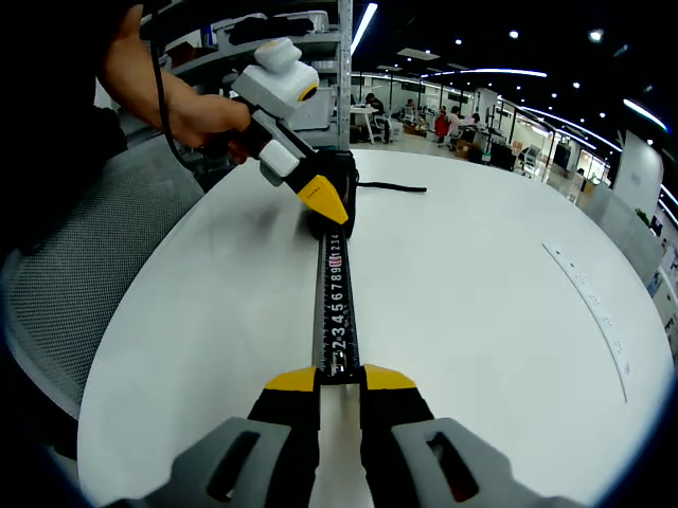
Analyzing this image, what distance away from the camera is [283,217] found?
0.916 feet

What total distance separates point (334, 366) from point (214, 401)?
3.45 inches

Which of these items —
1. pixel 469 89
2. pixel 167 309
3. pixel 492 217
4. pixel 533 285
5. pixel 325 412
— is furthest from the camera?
pixel 469 89

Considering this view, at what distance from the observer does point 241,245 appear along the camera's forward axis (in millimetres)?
235

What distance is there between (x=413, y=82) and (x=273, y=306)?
270.88 inches

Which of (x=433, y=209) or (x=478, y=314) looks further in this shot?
(x=433, y=209)

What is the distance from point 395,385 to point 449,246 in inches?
7.82

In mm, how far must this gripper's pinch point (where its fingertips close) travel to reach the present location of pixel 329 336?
21

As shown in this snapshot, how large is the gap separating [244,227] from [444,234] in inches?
9.91

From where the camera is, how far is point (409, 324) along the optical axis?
0.162 metres

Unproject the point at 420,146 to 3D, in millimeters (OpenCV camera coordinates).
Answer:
(1630, -2438, 4089)

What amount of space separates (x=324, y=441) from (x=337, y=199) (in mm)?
187

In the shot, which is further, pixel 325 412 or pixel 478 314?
pixel 478 314

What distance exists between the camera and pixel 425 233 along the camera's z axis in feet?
0.842

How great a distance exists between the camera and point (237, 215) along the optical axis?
0.286 metres

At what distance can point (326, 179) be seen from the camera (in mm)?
202

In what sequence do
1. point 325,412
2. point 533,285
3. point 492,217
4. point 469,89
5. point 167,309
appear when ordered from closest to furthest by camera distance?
point 325,412 < point 167,309 < point 533,285 < point 492,217 < point 469,89

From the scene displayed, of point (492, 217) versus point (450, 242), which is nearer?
point (450, 242)

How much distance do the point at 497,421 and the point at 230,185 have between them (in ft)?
1.645

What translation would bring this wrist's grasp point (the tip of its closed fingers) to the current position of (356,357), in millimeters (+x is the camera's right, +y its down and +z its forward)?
(4, -8, -7)

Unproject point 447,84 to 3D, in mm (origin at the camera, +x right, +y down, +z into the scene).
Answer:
(2863, -4867, 4166)

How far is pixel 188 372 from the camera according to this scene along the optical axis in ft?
0.398

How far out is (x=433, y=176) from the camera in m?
0.426

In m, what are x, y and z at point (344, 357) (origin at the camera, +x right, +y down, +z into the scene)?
(0.001, 0.054, 0.119)

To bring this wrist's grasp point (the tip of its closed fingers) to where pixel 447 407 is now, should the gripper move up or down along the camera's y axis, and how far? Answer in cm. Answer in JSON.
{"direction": "down", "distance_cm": 3.3}

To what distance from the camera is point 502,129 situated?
12.535 feet

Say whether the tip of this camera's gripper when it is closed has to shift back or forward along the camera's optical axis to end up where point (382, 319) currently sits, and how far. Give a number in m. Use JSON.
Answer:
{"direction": "forward", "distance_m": 0.041}
